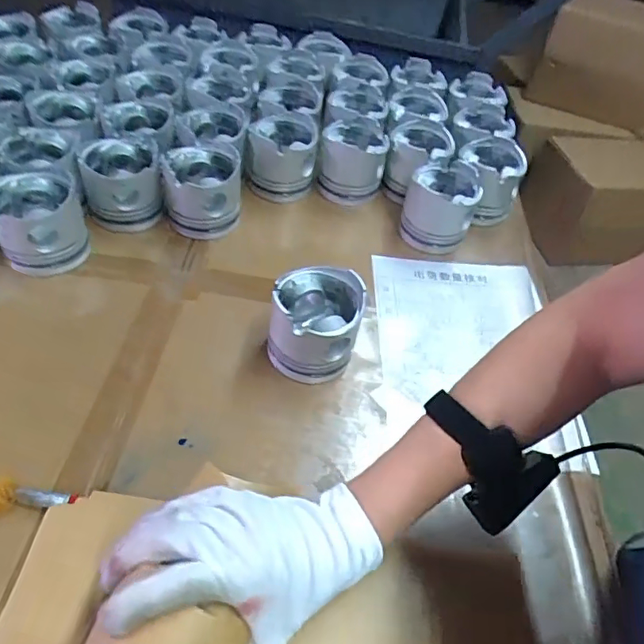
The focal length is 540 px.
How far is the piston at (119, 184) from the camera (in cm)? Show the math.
Edge pixels: (119, 138), (119, 231)
Real size ≈ 12.0 cm
Size in the image = 231 − 138 = 93 px
Distance = focal length × real size / size in the image = 540 × 12.0 / 93 = 69.7 cm
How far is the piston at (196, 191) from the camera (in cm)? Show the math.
Edge pixels: (201, 143), (201, 240)
Real size ≈ 12.4 cm
Size in the image = 240 − 143 = 97 px
Distance = focal length × real size / size in the image = 540 × 12.4 / 97 = 69.0 cm
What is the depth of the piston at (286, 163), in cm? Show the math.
Edge pixels: (281, 114), (281, 202)
Real size ≈ 12.6 cm
Size in the image = 202 − 114 = 88 px
Distance = focal length × real size / size in the image = 540 × 12.6 / 88 = 77.3 cm
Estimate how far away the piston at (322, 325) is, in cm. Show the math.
Edge pixels: (316, 266), (316, 384)
Real size ≈ 12.2 cm
Size in the image = 384 − 266 = 118 px
Distance = focal length × real size / size in the image = 540 × 12.2 / 118 = 55.8 cm
